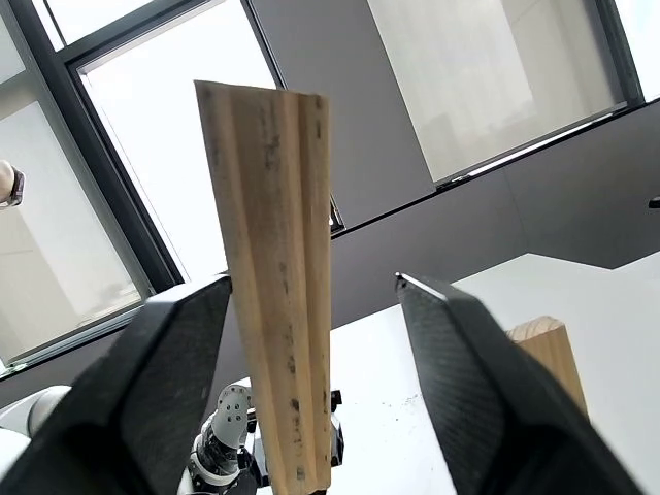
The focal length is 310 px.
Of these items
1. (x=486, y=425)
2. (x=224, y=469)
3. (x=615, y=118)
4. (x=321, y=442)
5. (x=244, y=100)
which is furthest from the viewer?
(x=615, y=118)

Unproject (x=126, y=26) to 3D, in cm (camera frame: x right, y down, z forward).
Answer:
(-85.5, -104.6, 135.9)

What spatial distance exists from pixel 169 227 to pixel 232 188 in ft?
5.304

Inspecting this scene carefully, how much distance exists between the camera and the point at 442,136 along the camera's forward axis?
1.515 m

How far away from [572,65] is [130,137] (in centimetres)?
209.4

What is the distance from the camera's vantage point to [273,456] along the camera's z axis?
5.36 inches

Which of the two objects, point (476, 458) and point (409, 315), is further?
point (409, 315)

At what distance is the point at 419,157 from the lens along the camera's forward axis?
4.670ft

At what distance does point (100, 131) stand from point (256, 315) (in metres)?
1.779

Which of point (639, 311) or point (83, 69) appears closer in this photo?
point (639, 311)

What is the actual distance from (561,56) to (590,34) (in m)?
0.164

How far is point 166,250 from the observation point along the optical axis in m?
1.530

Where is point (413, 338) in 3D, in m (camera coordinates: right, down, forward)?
(0.026, 0.021, 0.090)

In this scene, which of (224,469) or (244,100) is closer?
(244,100)

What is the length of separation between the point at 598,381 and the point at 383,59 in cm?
139.9

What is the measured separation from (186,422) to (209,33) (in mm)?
1755

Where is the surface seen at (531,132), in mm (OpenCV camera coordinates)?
(1011, -636, 1506)

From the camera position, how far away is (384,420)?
0.514 metres

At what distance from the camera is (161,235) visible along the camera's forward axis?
151.6cm

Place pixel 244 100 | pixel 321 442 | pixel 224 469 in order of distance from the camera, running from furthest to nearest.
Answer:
pixel 224 469
pixel 321 442
pixel 244 100

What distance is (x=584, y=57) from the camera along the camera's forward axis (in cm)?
144.1

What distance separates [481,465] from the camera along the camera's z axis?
2.36 inches

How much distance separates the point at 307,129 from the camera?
95 mm
